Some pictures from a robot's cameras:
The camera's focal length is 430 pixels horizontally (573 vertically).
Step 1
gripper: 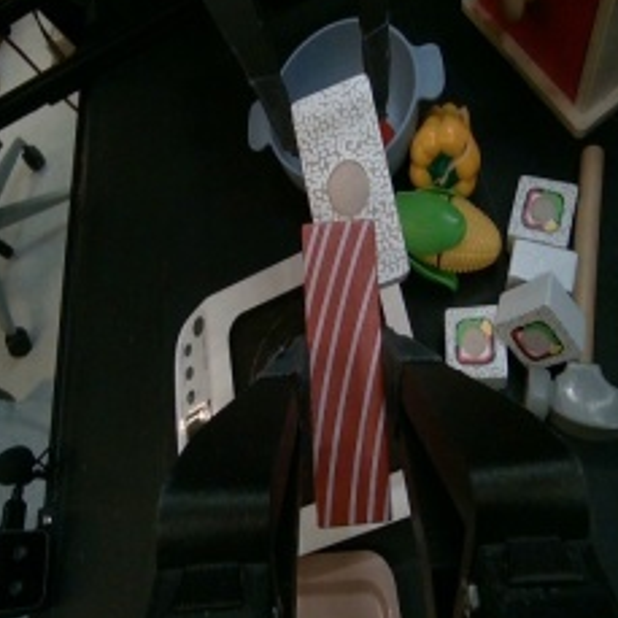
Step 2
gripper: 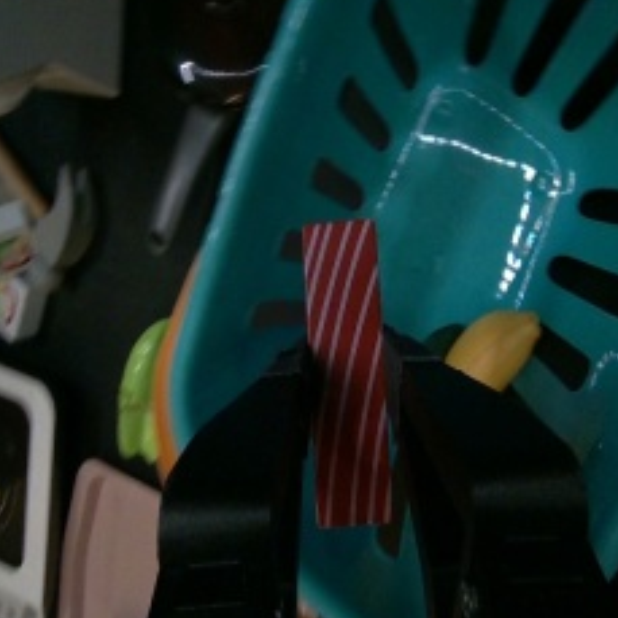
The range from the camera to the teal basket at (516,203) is 248 millimeters.
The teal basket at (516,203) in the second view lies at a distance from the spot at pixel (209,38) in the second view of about 209 millimeters.
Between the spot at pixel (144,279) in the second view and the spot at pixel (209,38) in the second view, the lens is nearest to the spot at pixel (209,38) in the second view.
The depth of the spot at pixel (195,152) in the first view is 437 millimeters.
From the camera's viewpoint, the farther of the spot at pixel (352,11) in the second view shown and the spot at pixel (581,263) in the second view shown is the spot at pixel (581,263) in the second view shown.
